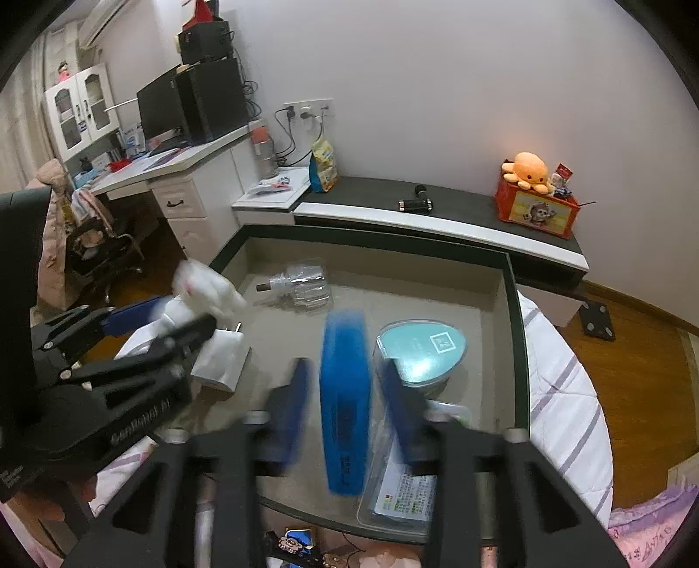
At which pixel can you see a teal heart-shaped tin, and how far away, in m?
[422, 350], 0.183 m

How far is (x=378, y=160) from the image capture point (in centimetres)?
107.9

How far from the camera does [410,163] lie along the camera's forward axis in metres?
1.04

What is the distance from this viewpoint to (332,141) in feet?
3.51

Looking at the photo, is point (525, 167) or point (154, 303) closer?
point (154, 303)

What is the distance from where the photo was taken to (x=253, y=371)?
0.717 ft

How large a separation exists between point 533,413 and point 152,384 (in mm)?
255

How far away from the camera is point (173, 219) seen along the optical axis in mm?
989

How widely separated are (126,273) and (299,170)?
158.0cm

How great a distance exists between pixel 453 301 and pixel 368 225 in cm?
71.8

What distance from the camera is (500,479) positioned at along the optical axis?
0.166ft

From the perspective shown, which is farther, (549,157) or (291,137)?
(291,137)

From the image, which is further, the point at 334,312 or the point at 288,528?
the point at 334,312

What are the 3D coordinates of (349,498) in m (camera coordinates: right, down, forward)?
(0.004, 0.134, 0.146)

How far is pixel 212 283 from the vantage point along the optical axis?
0.501ft

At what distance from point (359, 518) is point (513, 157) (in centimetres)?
122.3

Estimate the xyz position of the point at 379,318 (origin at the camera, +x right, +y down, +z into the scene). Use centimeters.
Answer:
(3.2, 1.7, 24.5)

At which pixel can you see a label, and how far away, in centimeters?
(404, 494), 12.1 centimeters

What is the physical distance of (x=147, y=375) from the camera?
9.5 cm

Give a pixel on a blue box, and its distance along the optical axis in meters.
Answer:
(345,406), 0.091 meters
